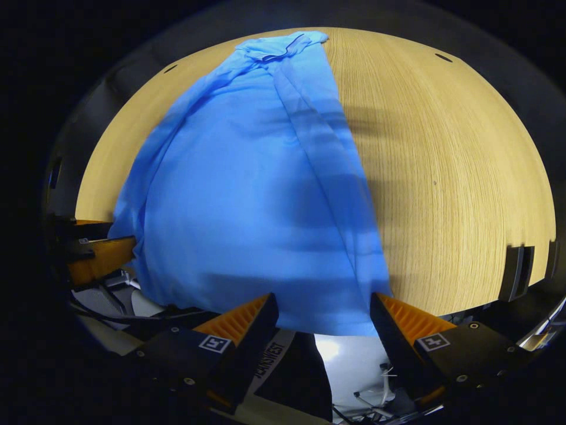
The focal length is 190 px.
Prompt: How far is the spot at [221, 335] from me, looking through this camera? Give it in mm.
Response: Approx. 82 mm

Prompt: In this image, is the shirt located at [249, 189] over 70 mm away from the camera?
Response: Yep

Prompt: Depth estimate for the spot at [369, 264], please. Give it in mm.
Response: Approx. 122 mm

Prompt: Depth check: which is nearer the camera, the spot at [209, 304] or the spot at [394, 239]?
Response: The spot at [394, 239]

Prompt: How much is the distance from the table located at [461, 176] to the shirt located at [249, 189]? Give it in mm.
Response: Approx. 198 mm

